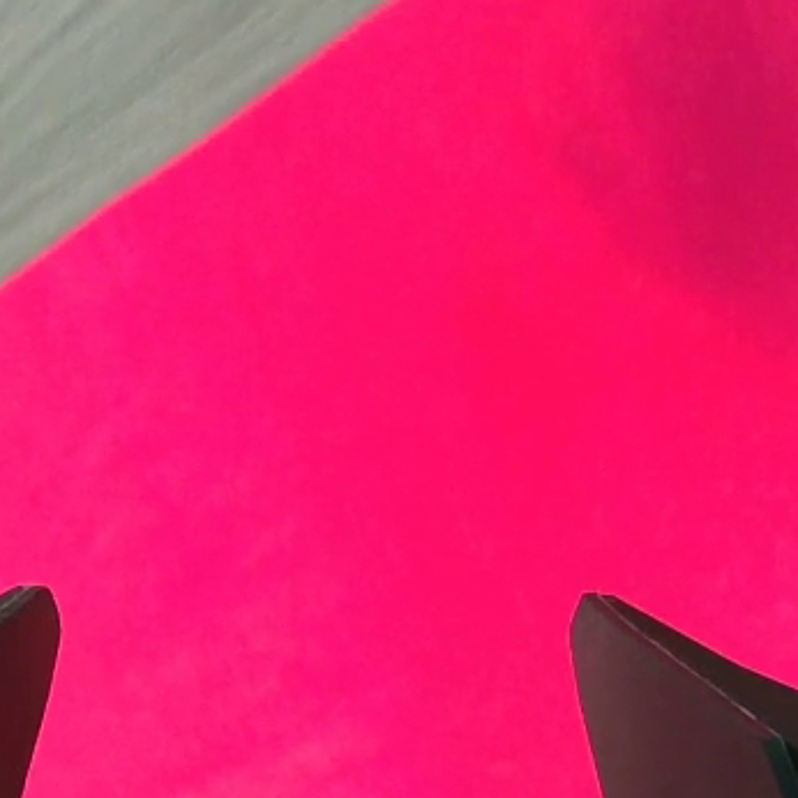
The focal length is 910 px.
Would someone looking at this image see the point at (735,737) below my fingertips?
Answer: yes
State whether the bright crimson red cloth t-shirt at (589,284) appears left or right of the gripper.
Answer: right
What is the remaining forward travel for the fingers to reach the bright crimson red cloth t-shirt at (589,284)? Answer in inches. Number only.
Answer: 4.2
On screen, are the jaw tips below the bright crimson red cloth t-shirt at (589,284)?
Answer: yes
